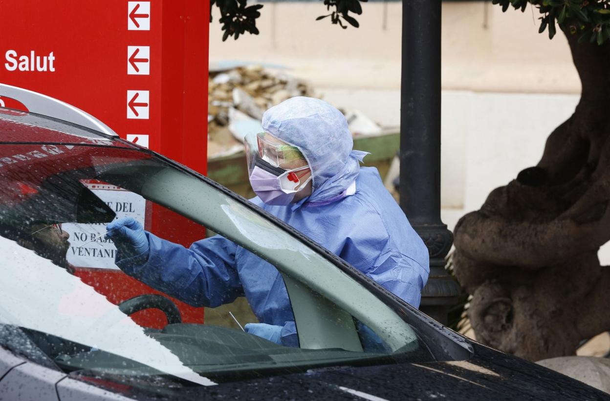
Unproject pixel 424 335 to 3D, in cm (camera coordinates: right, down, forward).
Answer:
(29, 32, 425)

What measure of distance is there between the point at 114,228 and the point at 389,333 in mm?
682

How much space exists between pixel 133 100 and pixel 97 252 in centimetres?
293

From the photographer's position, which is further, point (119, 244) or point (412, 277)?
point (412, 277)

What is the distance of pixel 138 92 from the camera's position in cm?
676

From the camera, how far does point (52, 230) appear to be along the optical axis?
12.3 feet

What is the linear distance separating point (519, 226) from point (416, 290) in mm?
3907

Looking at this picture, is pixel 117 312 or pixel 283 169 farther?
pixel 283 169

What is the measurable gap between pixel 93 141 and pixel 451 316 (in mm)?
6793

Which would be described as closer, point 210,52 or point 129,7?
point 129,7

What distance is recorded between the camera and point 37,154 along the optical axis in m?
4.05

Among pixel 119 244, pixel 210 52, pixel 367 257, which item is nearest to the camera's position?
pixel 119 244

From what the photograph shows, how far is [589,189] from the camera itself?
8641 millimetres

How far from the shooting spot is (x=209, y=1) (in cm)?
768

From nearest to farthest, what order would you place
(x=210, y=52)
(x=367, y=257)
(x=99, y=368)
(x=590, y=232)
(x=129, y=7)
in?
(x=99, y=368), (x=367, y=257), (x=129, y=7), (x=590, y=232), (x=210, y=52)

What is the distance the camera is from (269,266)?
4.26 m

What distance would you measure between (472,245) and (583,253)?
0.61 meters

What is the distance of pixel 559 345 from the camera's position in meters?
9.37

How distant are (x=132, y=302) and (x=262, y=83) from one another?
16.6m

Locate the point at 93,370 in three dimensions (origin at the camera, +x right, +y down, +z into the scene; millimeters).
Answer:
(-384, 308, 3238)

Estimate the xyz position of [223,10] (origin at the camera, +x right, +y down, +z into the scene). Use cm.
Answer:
(-40, -94, 880)

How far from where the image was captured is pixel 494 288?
962 centimetres

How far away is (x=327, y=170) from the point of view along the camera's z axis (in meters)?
5.19
